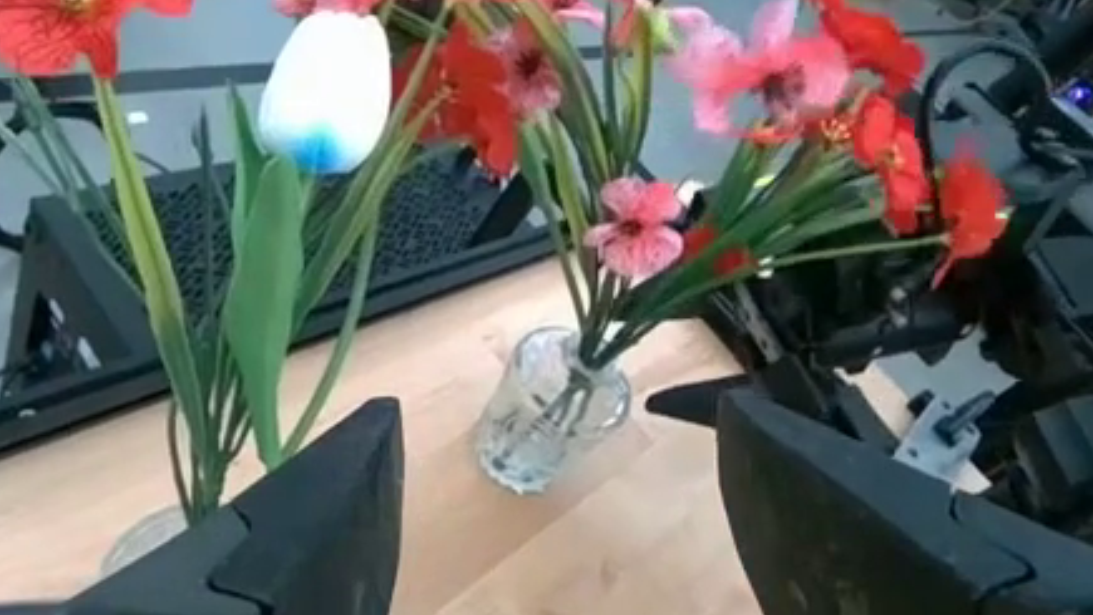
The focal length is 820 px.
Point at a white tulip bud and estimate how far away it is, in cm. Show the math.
Position in the image: (327, 89)
Opposite edges: (301, 166), (359, 17)
Size in pixels = √((359 − 301)² + (166 − 17)²) = 160 px
Real size ≈ 4.5 cm
Depth = focal length × real size ÷ size in pixels = 820 × 4.5 ÷ 160 = 23.1 cm
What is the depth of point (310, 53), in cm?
22.7
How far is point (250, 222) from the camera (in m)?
0.234
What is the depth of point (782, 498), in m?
0.086
